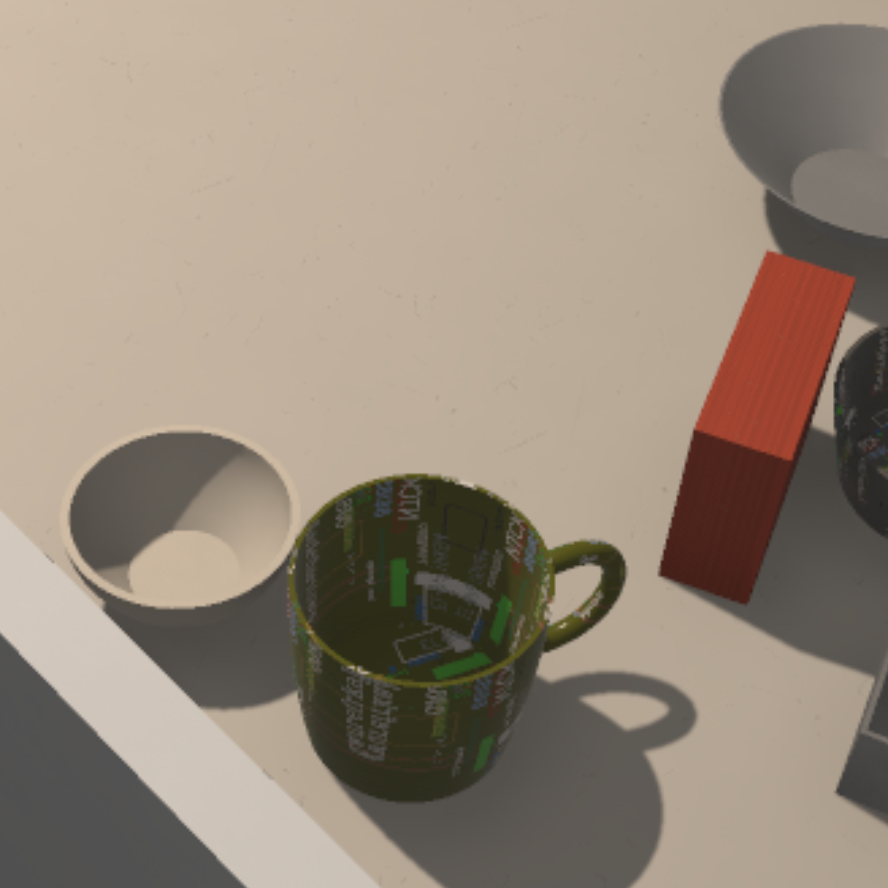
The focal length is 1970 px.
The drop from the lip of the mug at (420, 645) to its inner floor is 9 centimeters.
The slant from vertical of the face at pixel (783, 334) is 90 deg.
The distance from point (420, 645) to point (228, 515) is 10 centimeters.
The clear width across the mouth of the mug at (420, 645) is 9 centimeters.
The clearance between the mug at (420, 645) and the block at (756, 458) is 5 centimeters.
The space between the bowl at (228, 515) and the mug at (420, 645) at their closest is 2 centimeters.
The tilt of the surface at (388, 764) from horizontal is 84 deg.
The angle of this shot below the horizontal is 49 deg.
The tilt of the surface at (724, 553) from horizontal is 90 deg.
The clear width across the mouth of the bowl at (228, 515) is 9 centimeters.
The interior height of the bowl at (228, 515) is 4 centimeters.
